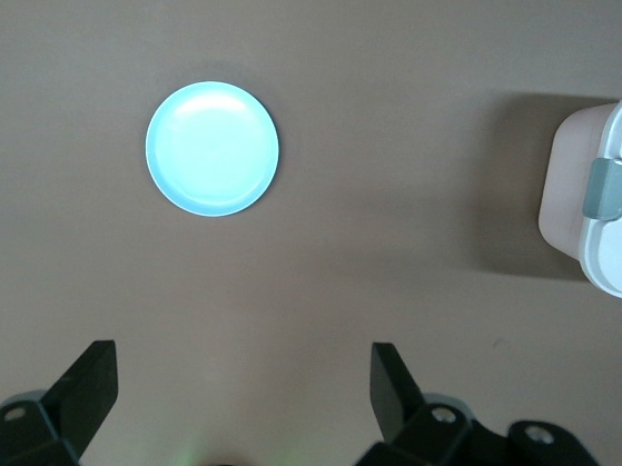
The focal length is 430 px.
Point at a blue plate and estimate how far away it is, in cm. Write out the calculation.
Location: (211, 148)
Opposite edges: (212, 81), (212, 216)
Apparent span = 216 - 81 = 135 px
Real span ~ 18.5 cm
Distance from the camera = focal length * real span / apparent span = 430 * 18.5 / 135 = 58.9 cm
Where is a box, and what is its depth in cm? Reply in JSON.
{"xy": [590, 211], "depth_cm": 45.6}
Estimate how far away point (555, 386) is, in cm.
65.1
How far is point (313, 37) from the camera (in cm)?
58.3
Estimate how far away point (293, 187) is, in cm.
61.8
